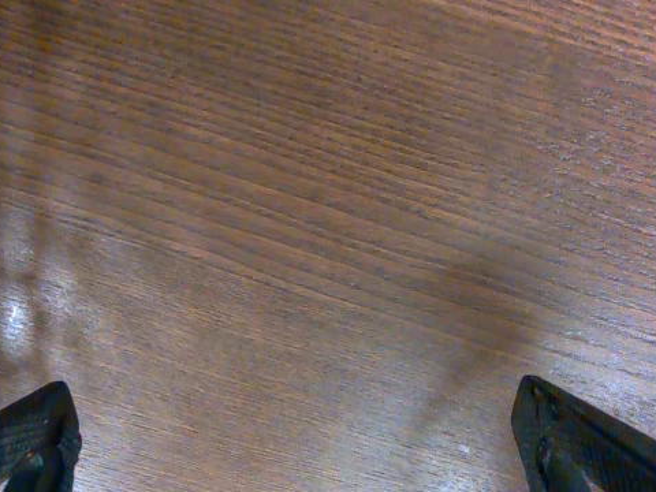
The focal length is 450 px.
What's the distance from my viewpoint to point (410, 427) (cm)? Maybe 18.2cm.
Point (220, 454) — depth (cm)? Looks like 18.8cm.
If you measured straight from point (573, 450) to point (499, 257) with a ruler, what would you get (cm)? I'd say 8.9cm.
